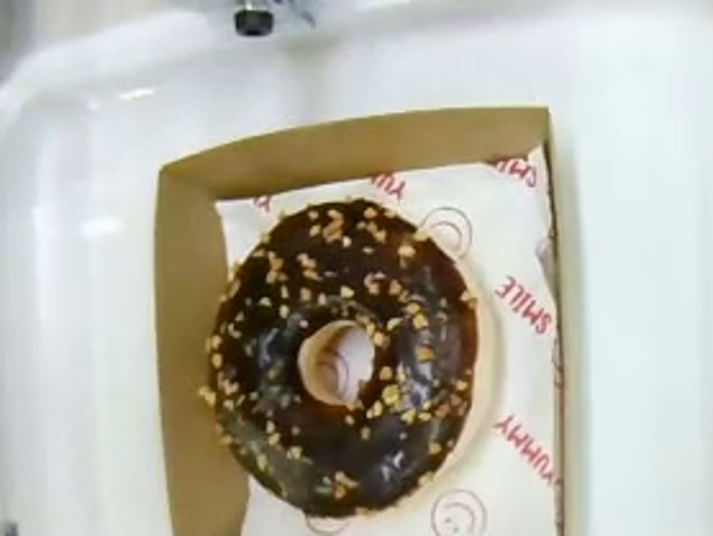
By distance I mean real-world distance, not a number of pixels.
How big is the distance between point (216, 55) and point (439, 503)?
0.571ft

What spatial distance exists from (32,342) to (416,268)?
0.584 feet

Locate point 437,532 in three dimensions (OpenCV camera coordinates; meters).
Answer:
(0.024, 0.081, 0.278)

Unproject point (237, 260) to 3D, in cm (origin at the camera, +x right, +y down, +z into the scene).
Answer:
(-4.1, -0.3, 31.6)

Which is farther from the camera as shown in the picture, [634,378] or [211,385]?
[211,385]

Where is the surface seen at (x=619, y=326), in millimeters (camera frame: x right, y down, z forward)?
(76, 16, 261)

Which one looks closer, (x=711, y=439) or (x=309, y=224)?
(x=711, y=439)

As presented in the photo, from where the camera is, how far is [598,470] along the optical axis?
26.2 centimetres

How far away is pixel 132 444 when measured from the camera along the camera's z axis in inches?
13.39

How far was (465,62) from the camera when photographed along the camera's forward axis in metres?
0.286

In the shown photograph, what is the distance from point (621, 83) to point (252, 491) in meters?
0.177

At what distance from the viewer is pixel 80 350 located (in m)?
0.354

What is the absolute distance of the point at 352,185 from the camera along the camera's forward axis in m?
0.293

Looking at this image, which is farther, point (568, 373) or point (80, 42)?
point (80, 42)

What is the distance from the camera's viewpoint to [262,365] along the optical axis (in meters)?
0.275

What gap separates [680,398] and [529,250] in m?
0.062

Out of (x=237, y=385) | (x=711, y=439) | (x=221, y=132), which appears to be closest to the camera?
(x=711, y=439)

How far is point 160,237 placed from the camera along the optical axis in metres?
0.300

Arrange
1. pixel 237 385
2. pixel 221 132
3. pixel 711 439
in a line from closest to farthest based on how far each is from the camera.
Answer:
pixel 711 439
pixel 237 385
pixel 221 132

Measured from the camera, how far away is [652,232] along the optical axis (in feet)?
0.849

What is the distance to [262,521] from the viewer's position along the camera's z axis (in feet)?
0.991

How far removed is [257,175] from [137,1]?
0.108 meters

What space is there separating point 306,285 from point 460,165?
5.9cm
